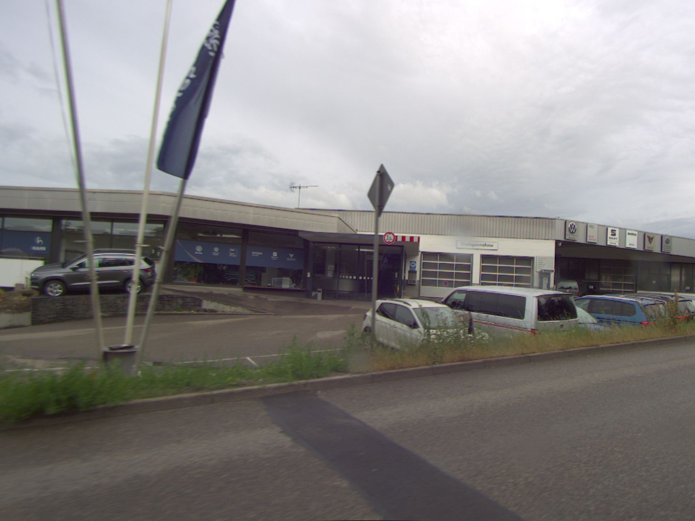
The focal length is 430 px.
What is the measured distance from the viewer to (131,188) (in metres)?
19.9

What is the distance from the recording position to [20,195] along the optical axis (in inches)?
818

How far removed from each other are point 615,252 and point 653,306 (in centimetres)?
3114

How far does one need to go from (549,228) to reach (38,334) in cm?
2715

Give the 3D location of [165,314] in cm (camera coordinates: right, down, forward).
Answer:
(-707, 202, 1710)

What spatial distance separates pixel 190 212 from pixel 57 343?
9199 mm

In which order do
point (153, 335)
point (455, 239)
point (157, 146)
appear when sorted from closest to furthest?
point (157, 146)
point (153, 335)
point (455, 239)

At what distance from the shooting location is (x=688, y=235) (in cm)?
3306

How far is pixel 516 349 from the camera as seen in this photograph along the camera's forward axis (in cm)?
705

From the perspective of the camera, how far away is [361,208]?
2979 centimetres

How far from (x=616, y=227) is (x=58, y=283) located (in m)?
33.3

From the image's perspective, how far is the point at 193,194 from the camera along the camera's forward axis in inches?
800

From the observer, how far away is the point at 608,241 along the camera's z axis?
96.6 feet

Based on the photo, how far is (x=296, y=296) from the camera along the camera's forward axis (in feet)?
76.0

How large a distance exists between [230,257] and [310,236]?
430 centimetres

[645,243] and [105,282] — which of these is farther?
[645,243]

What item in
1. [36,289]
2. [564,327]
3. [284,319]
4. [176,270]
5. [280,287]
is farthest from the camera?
[280,287]

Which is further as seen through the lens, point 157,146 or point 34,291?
point 34,291

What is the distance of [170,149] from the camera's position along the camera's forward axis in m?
6.53

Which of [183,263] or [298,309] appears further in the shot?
[183,263]

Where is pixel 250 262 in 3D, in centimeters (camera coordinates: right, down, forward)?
(-512, 10, 2302)

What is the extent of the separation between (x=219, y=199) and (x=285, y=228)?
4.17m

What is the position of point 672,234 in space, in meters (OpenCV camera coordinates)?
(25.52, -1.99, 32.25)
